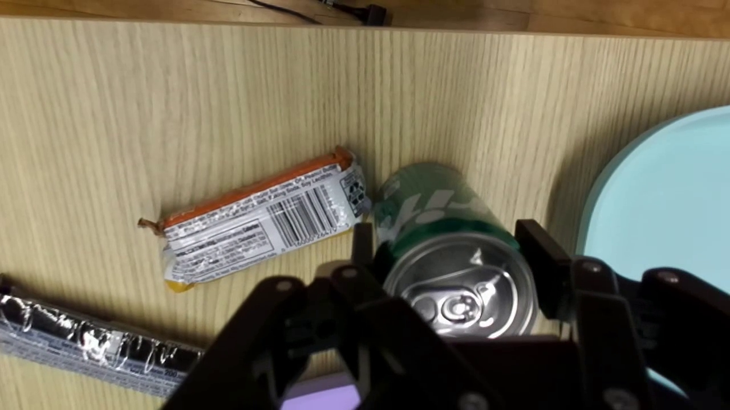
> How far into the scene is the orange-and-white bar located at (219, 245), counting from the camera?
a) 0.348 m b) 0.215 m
b) 0.215 m
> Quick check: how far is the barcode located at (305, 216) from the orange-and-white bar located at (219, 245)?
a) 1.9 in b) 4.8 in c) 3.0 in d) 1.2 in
a) 1.9 in
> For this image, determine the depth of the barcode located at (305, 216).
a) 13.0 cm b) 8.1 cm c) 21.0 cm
c) 21.0 cm
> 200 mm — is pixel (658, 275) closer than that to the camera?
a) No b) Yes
b) Yes
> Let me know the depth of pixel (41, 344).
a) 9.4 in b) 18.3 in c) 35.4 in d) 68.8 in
a) 9.4 in
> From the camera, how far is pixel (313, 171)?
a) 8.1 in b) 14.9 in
a) 8.1 in
